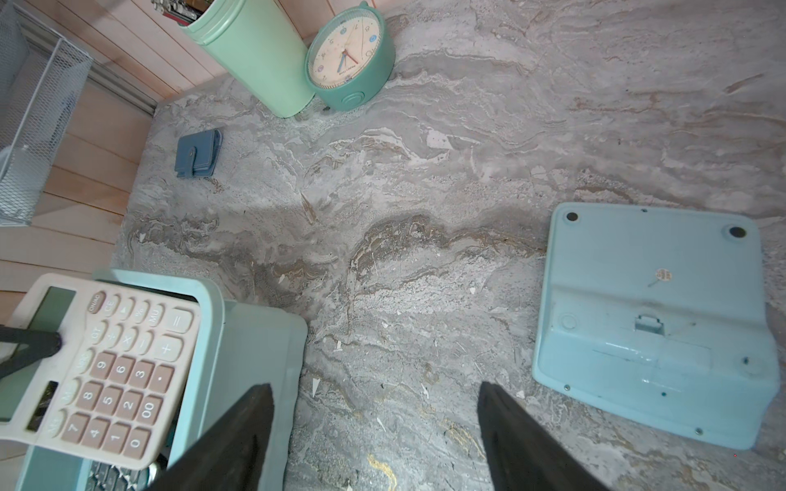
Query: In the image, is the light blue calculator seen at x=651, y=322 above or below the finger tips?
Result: In the image, the light blue calculator seen at x=651, y=322 is above the finger tips.
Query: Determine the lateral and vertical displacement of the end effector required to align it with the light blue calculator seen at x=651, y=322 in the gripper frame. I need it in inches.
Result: It's 7.2 in right and 1.6 in down in the gripper's frame.
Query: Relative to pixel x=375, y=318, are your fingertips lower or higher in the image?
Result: In the image, the fingertips appear lower than pixel x=375, y=318.
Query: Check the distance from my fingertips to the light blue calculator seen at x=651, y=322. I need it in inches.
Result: I'd put it at 8.1 in.
